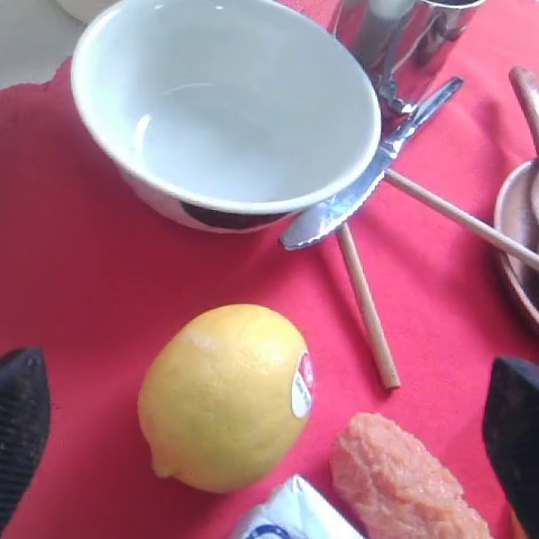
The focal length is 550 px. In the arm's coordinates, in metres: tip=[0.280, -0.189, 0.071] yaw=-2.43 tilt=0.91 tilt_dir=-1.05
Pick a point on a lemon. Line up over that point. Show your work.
Lemon: at (225, 399)
Where the gripper would land: (236, 435)
Offset right in the image ≈ -0.004 m
Offset up in the image ≈ 0.009 m
Image right, in the arm's axes = (cos(yaw), sin(yaw)) = (cos(-2.43), sin(-2.43)) = (-0.757, -0.653)
Image up, in the arm's axes = (-sin(yaw), cos(yaw)) = (0.653, -0.757)
Move = offset right × image right + offset up × image up = -0.004 × (-0.757, -0.653) + 0.009 × (0.653, -0.757) = (0.009, -0.004) m
New position = tip + move = (0.280, -0.189) + (0.009, -0.004) = (0.289, -0.193) m
Distance to move = √(0.009² + (-0.004)²) = 0.010 m
Lined up before the move (within 0.02 m)? 0.010 < 0.02, so yes
